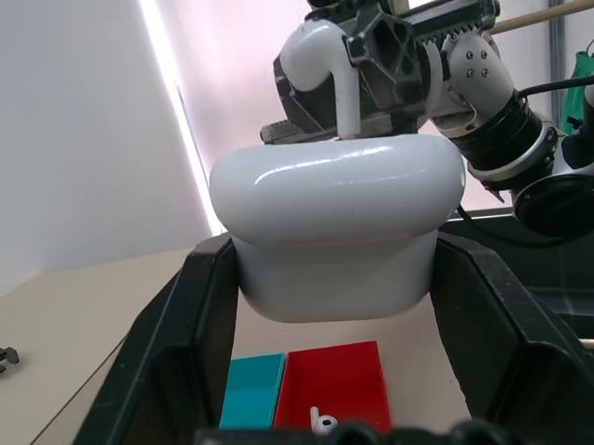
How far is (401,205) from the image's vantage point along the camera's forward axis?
0.231ft

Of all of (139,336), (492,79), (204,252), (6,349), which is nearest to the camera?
(139,336)

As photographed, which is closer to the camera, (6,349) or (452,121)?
(452,121)

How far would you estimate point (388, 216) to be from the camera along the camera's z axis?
72mm

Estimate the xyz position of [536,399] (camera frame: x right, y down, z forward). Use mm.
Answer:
(41, 30, 61)

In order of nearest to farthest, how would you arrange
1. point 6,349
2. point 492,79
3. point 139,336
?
point 139,336
point 492,79
point 6,349

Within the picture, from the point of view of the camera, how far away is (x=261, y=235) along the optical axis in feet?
0.25

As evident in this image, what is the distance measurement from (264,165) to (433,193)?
0.111ft

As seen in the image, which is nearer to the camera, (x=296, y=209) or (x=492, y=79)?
(x=296, y=209)

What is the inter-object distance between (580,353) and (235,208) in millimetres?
65

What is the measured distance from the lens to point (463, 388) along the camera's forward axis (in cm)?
7.4

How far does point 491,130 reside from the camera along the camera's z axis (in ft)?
0.88

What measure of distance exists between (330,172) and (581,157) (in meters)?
0.29

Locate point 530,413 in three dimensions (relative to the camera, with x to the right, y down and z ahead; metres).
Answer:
(0.040, 0.033, 0.062)

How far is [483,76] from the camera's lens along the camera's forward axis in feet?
0.79

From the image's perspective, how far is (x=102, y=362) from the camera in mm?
404

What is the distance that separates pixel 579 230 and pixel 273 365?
271mm

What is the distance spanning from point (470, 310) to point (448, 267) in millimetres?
14

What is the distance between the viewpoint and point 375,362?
0.908ft

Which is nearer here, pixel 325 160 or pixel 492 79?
pixel 325 160

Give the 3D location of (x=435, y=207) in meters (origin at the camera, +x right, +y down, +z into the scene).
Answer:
(0.027, -0.003, 0.071)

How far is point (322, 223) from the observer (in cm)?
7.3
